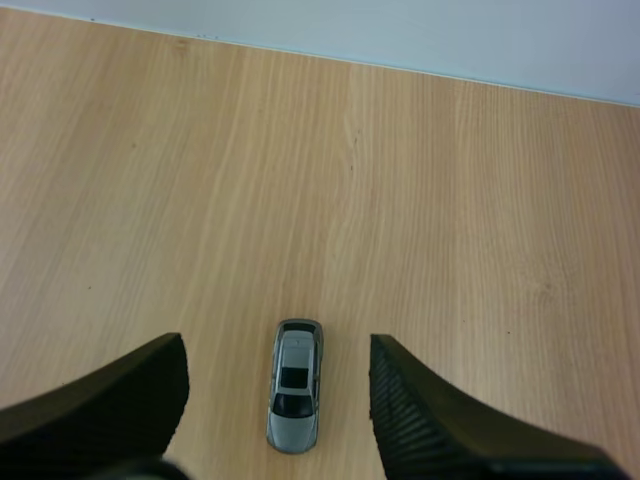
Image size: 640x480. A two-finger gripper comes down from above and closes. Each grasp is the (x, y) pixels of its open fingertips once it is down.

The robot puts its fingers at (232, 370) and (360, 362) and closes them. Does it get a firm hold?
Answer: Yes

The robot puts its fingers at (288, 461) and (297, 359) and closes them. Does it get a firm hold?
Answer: No

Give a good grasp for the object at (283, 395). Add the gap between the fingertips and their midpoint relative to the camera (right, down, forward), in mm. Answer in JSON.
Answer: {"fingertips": [[252, 380], [339, 386]], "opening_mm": 47, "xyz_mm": [-14, 76, 211]}

